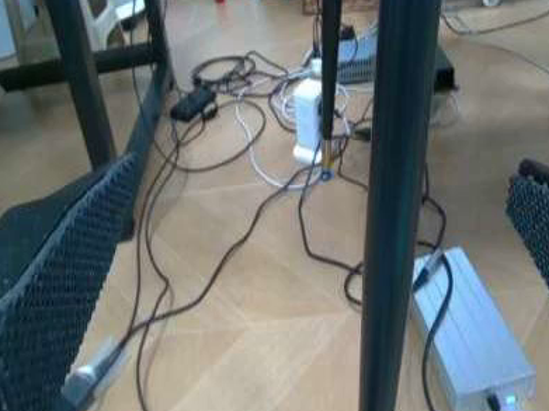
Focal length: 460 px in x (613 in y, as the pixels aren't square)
What's the range from the camera to the point at column 308, row 75?
[A] 1.14 meters
[B] 2.40 meters
[C] 3.49 meters
[D] 1.66 meters
Answer: [D]
Please determine how far apart the table leg seen at column 395, row 147 and the point at column 59, row 180 are.
[A] 0.61 meters
[B] 1.31 meters
[C] 2.83 meters
Answer: [B]
How far is the table leg seen at column 395, row 147 from where the picture was taken?
[A] 0.22 meters
[B] 0.36 meters
Answer: [B]
How far from the camera would you say the point at column 389, row 135 is?
[A] 0.36 meters
[B] 0.08 meters
[C] 0.17 meters
[D] 0.77 meters
Answer: [A]
Which one's further back, the point at column 492, row 51 or the point at column 260, row 46?
[A] the point at column 492, row 51
[B] the point at column 260, row 46
Answer: [B]
Where along the depth axis is the point at column 59, row 180, counting from the camera?
[A] 2.02 meters
[B] 1.01 meters
[C] 1.43 meters
Answer: [C]
how far is the point at column 365, row 30 from the point at column 538, row 114 in real life
[A] 0.36 meters
[B] 0.79 meters
Answer: [B]
